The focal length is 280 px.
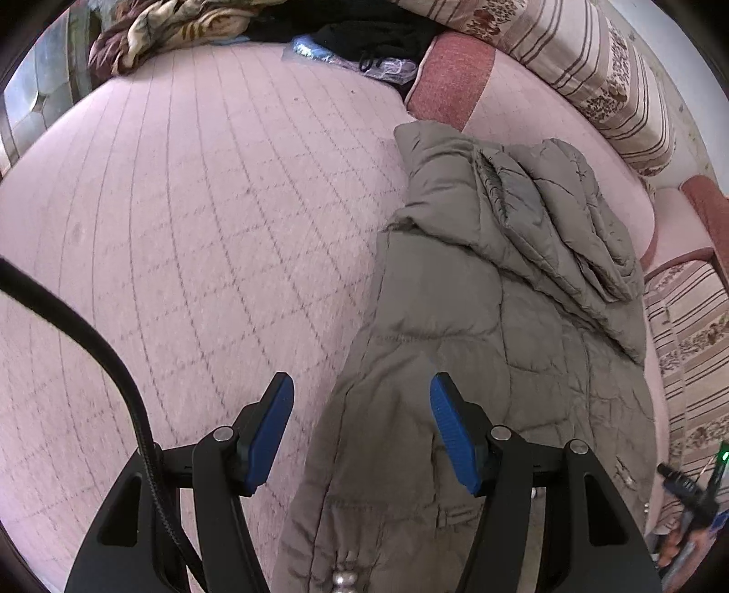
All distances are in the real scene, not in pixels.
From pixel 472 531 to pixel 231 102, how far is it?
45.4 centimetres

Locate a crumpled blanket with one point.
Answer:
(182, 27)

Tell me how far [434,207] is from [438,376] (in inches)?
5.42

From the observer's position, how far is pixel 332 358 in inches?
6.67

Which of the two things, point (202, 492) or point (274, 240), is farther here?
point (274, 240)

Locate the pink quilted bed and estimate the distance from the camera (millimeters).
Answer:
(182,205), 172 millimeters

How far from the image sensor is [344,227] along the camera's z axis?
217mm

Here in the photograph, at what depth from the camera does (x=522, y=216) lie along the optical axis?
0.622ft

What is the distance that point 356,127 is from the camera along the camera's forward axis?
29.4 centimetres

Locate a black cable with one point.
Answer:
[91, 346]

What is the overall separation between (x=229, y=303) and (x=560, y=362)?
263 millimetres

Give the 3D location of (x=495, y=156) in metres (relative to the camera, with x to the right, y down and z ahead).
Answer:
(0.129, -0.145, 0.223)

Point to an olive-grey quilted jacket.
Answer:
(501, 319)

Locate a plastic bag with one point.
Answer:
(318, 49)

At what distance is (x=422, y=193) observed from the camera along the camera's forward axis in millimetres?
206

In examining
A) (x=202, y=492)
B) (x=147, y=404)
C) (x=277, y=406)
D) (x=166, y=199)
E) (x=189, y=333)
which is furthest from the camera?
(x=166, y=199)

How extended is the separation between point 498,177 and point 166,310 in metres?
0.290

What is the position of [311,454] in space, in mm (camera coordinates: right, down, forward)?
(-25, 74, 123)

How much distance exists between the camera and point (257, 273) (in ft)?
0.569

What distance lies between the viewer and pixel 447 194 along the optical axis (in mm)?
203

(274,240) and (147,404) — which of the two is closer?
(147,404)

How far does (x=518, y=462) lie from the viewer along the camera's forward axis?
2.31 inches
